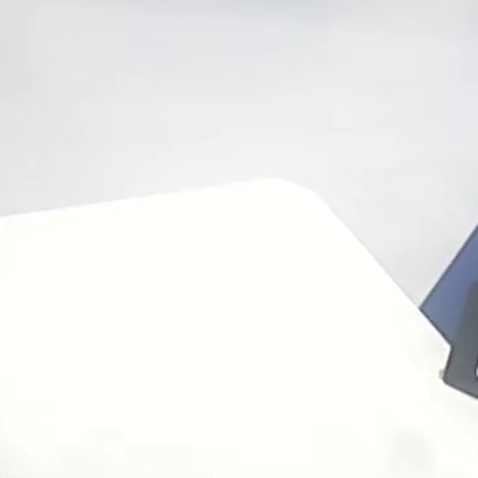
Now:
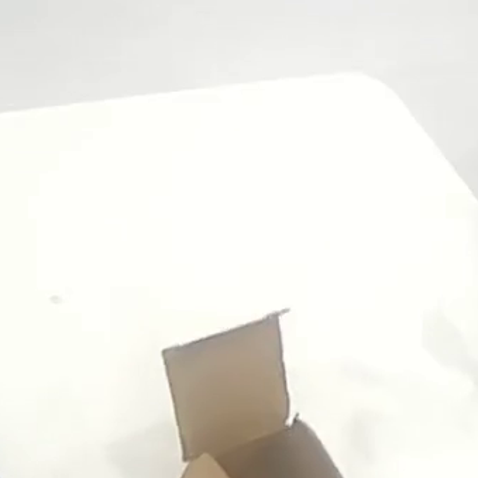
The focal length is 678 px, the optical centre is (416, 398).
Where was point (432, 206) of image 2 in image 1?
[359, 300]
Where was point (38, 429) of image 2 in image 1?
out of view
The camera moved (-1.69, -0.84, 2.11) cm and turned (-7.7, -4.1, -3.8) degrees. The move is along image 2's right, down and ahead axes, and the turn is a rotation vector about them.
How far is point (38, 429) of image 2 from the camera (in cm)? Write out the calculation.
Same point in image 1: out of view, so can't triangulate
Depth by eye ≈ 45.7 cm
